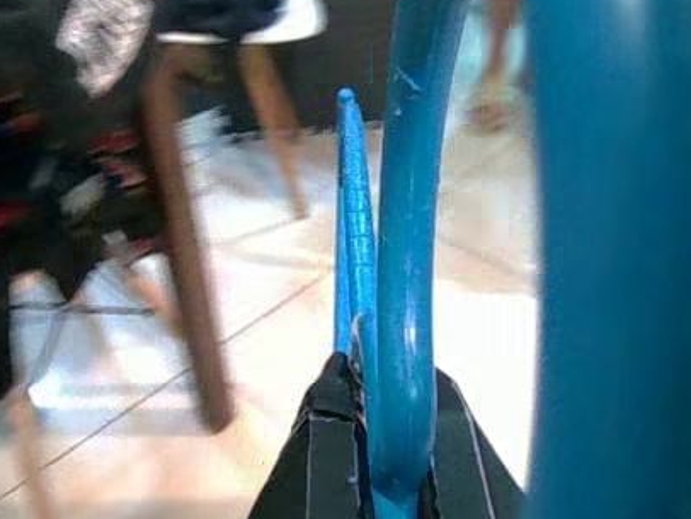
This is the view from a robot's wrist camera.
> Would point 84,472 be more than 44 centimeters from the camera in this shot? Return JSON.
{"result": true}
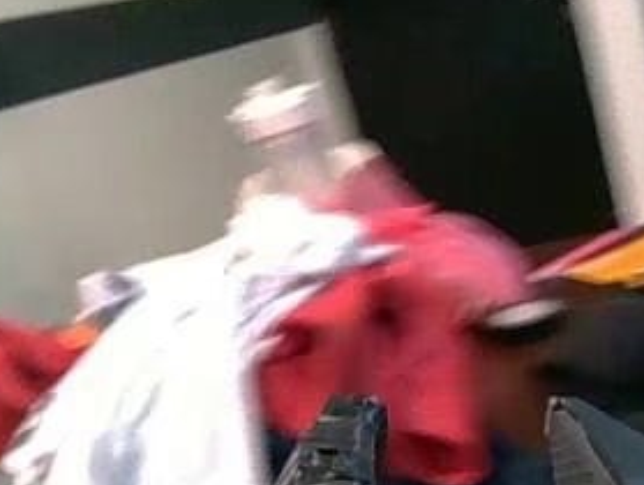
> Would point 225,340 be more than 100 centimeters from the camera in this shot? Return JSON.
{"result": false}
